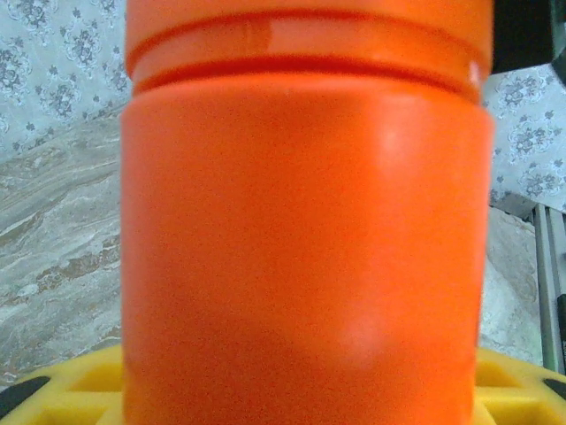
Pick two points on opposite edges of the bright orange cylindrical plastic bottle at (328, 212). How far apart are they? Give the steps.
Real span ≈ 5.8 cm
Edges: (121, 212), (487, 212)
Span in pixels = 487 − 121 = 366 px
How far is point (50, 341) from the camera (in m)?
0.31
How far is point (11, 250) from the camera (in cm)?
37.0
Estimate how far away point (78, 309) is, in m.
0.34
